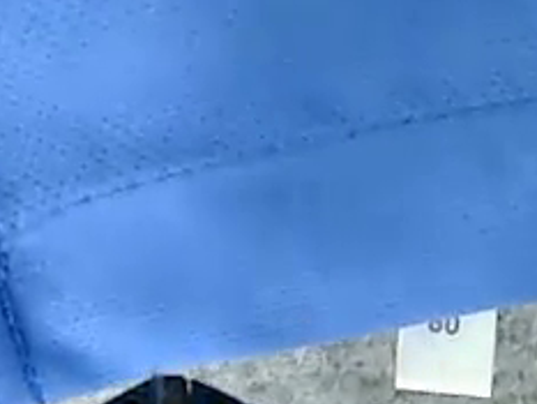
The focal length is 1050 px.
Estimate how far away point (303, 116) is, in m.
0.135
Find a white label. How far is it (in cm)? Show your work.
Location: (445, 352)
Edges: (394, 348), (493, 354)
Size in the image = √((493 - 394)² + (354 - 348)²) = 99 px
Real size ≈ 1.5 cm
Distance from the camera = focal length · real size / size in the image = 1050 · 1.5 / 99 = 15.9 cm
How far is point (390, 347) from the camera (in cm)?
16.1
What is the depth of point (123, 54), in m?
0.132
